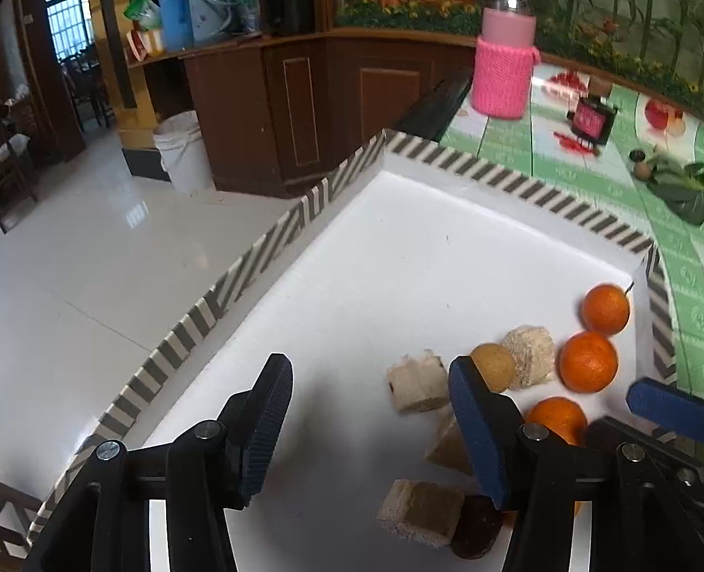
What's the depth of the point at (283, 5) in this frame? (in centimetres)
98.0cm
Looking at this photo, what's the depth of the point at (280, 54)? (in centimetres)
108.6cm
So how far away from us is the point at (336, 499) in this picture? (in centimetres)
12.6cm
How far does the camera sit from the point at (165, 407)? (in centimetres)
13.8cm
